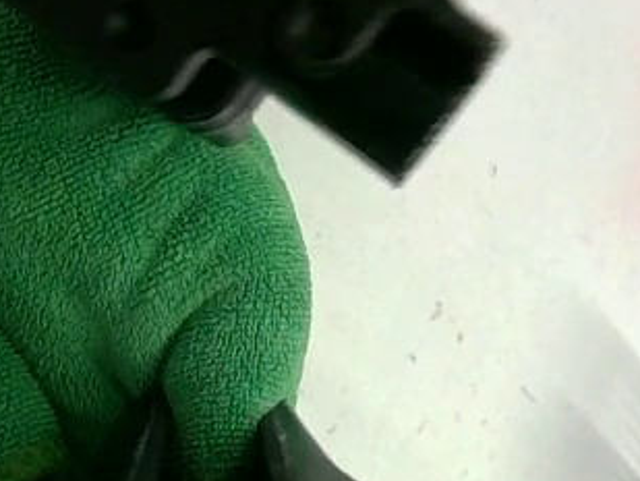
What depth does the camera see the point at (x=527, y=428) at (inches)?
Close to 11.9 inches.

What depth does the camera see the point at (x=143, y=301) at (inches)?
Close to 5.1 inches.

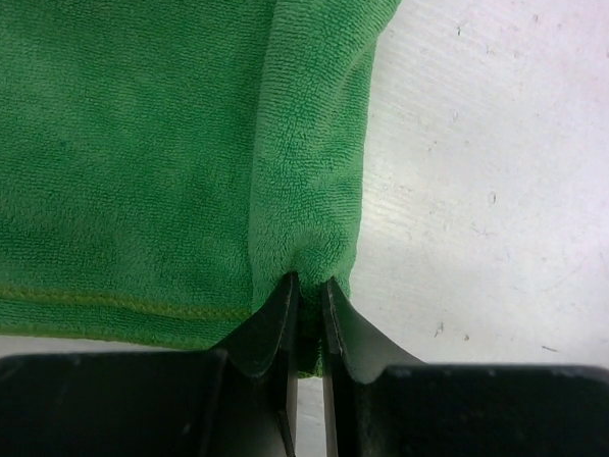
What depth does the camera see the point at (x=553, y=304) at (inches)?
Close to 7.6 inches.

What depth does the camera see the point at (x=153, y=236) at (inches)?
Close to 6.0 inches.

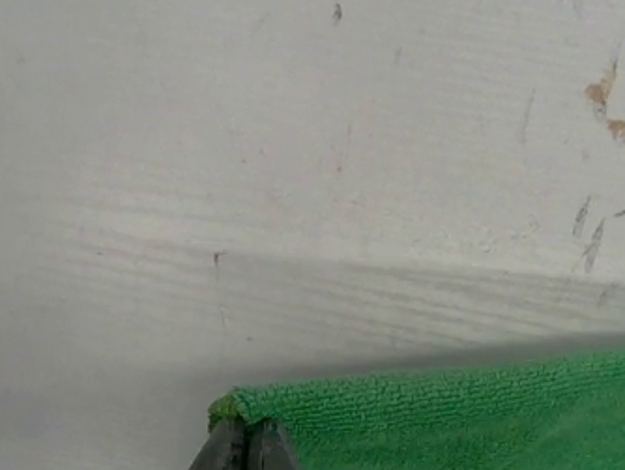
What depth does the camera see the point at (x=255, y=382) at (inches)?
Close to 9.1 inches.

What depth does the camera see the point at (x=214, y=55) at (inches)?
Close to 9.5 inches.

